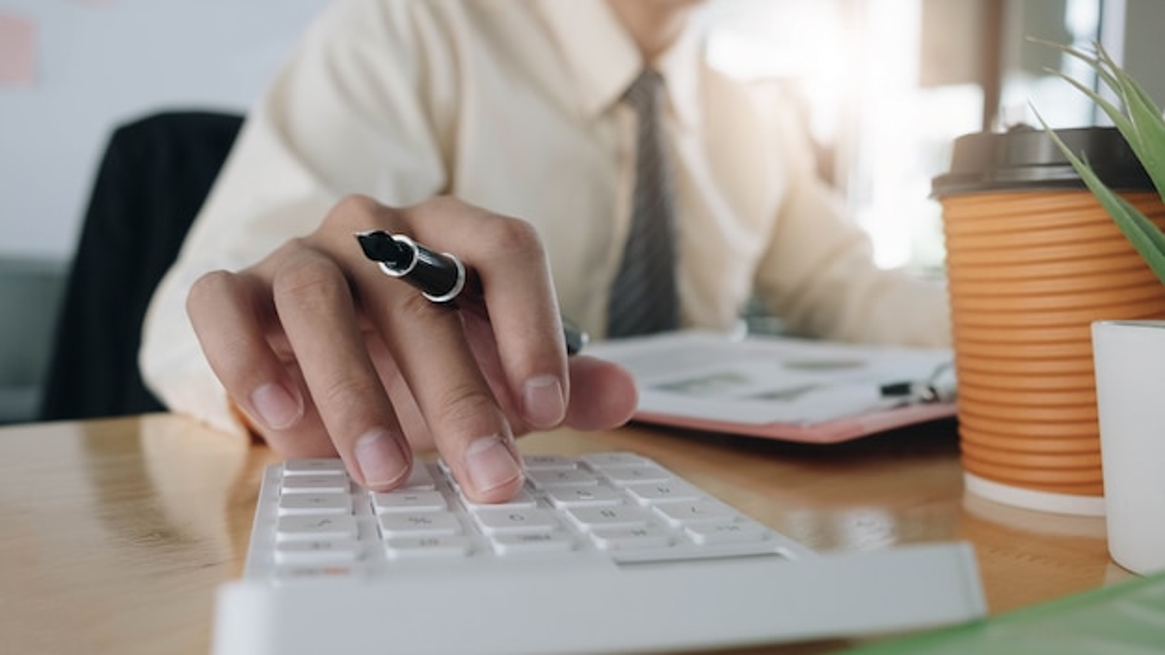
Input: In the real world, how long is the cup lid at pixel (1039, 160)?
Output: 0.078 meters.
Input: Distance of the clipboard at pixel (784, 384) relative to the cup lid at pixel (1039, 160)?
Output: 0.273 meters.
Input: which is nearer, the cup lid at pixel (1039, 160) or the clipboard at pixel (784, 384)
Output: The cup lid.
